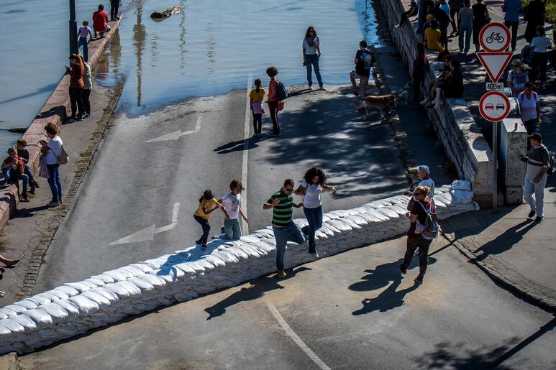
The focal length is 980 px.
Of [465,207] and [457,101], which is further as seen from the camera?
[457,101]

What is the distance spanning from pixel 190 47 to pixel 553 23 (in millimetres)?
12927

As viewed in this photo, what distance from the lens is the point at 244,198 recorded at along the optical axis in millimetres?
20121

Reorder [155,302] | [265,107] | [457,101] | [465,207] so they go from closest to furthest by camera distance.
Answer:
[155,302]
[465,207]
[457,101]
[265,107]

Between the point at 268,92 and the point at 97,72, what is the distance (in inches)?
339

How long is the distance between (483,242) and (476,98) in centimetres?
765

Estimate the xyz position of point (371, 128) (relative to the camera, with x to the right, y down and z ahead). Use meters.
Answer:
(2.33, -1.42, 24.49)

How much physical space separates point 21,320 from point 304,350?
401cm

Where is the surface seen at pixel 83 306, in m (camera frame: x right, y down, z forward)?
(-2.85, 1.78, 14.26)

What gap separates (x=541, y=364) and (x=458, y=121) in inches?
327

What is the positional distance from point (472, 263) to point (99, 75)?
1819cm

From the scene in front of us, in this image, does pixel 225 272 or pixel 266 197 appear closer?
pixel 225 272

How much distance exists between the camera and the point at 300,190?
651 inches

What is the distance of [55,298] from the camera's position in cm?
1439

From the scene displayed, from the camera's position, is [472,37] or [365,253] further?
[472,37]

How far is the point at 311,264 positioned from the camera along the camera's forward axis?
16.8 m

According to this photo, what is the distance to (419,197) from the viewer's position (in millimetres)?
15504

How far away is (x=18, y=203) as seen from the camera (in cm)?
1991

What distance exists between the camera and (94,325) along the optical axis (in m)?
14.5

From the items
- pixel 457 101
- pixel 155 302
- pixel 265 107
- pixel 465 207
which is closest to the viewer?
pixel 155 302

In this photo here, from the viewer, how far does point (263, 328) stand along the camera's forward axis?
14.4 metres

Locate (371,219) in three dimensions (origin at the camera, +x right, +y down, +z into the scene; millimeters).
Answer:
(1654, 611, 17394)

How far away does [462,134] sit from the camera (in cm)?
1994
